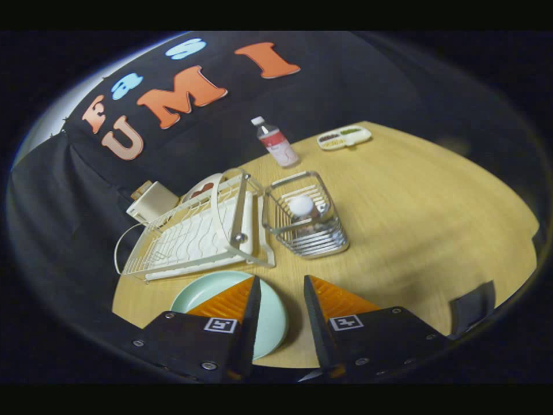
[request] Give me the depth of the bottle at <275, 143>. (in centimeters) Just the number.
[reply] 43.5
[request] Give me the depth of the rack at <193, 233>. (in centimeters) Just the number.
[reply] 44.9
[request] Give me the depth of the small tray at <344, 137>. (in centimeters) Just the number.
[reply] 46.5
[request] Give me the depth of the point at <358, 240>. (in centimeters) Just the number.
[reply] 25.1
[request] Give me the depth of the point at <328, 257>. (in centimeters) Just the number.
[reply] 24.9
[request] Give me the depth of the point at <135, 147>. (in centimeters) Just the number.
[reply] 67.0
